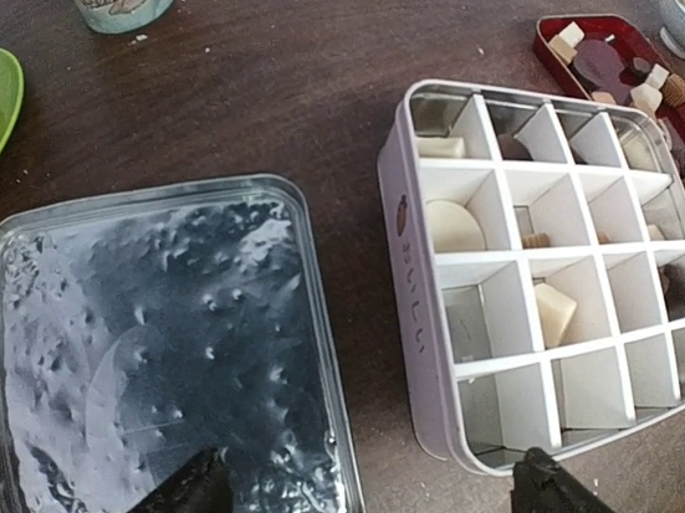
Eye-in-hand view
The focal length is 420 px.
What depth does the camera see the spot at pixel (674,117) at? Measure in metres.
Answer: 0.301 metres
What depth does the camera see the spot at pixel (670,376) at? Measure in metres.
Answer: 0.164 metres
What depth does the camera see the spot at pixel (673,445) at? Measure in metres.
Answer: 0.202 metres
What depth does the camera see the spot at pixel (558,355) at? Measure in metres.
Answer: 0.158 metres
